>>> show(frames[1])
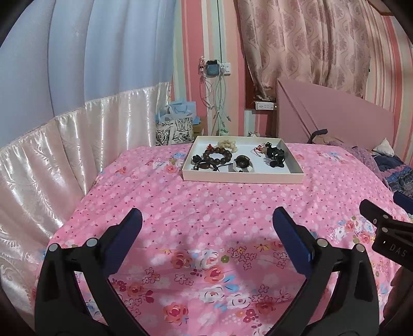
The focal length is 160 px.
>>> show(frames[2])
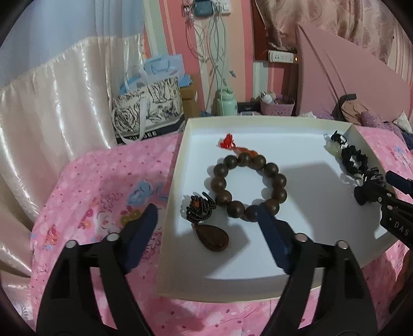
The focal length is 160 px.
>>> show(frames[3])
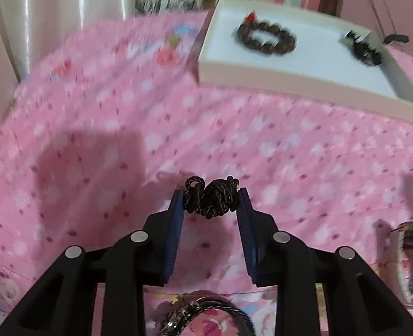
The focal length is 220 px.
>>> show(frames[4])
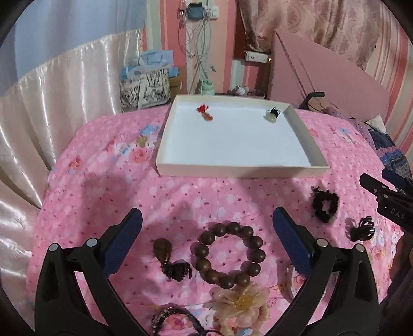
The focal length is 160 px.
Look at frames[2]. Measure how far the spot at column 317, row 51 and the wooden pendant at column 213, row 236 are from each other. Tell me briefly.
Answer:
Looks like 95.7 centimeters.
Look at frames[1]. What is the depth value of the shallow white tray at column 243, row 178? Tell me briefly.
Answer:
Roughly 39.8 centimeters.
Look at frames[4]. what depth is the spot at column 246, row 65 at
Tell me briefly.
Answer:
Approximately 88.9 centimeters.
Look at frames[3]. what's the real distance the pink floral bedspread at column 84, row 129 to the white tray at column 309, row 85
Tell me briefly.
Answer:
23.7 centimeters or so.
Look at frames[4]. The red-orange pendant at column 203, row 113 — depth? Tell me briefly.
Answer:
Depth: 38.4 centimeters.
